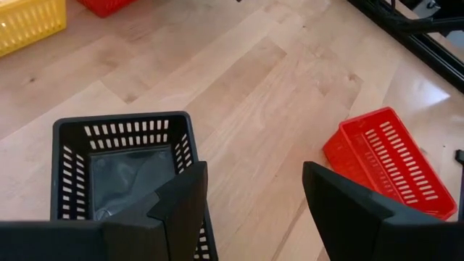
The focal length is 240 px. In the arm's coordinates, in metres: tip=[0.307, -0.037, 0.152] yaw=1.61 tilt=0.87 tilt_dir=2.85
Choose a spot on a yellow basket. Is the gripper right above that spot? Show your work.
Yellow basket: at (32, 18)
Where the gripper would land: (190, 215)
Gap right in the image ~ -0.182 m
Gap up in the image ~ 0.179 m
Image right, in the arm's axes = (cos(yaw), sin(yaw)) = (cos(1.61), sin(1.61)) = (-0.039, 0.999)
Image up, in the arm's axes = (-sin(yaw), cos(yaw)) = (-0.999, -0.039)
Move = gap right * image right + gap up * image up = -0.182 * (-0.039, 0.999) + 0.179 * (-0.999, -0.039) = (-0.172, -0.189) m
New position = tip + move = (0.307, -0.037) + (-0.172, -0.189) = (0.135, -0.226) m
Distance to move = sqrt((-0.172)**2 + (-0.189)**2) = 0.256 m
Lined up (within 0.02 m)? 0.256 >= 0.02, so no
